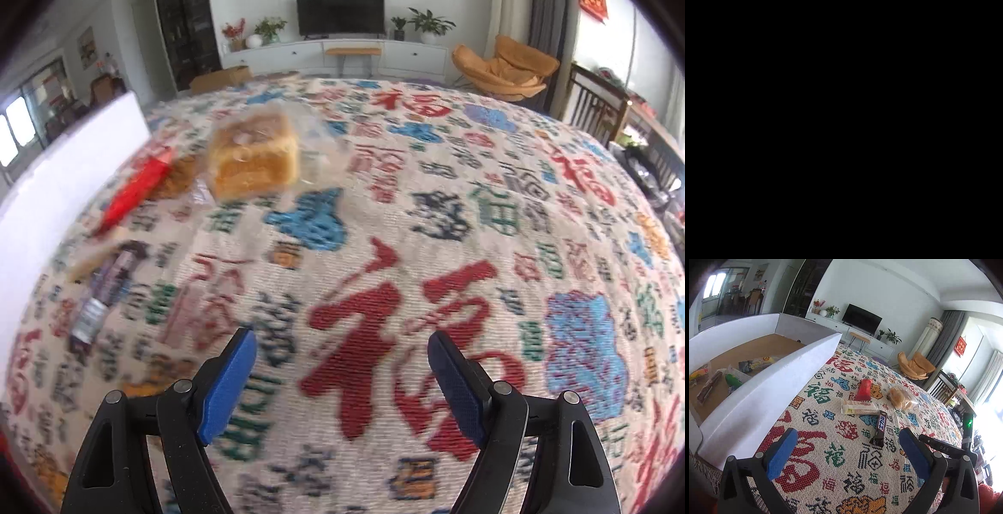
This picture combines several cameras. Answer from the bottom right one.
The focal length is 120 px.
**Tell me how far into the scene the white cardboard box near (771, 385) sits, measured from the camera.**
Somewhere near 11.8 cm.

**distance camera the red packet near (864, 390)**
The camera is 32.0 cm from the red packet near (864, 390).

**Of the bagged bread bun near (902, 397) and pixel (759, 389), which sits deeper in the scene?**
I think the bagged bread bun near (902, 397).

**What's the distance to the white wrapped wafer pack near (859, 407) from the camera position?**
The white wrapped wafer pack near (859, 407) sits about 27.6 cm away.

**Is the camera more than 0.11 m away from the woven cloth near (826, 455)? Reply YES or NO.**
YES.

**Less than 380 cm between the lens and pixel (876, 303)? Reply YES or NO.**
YES.

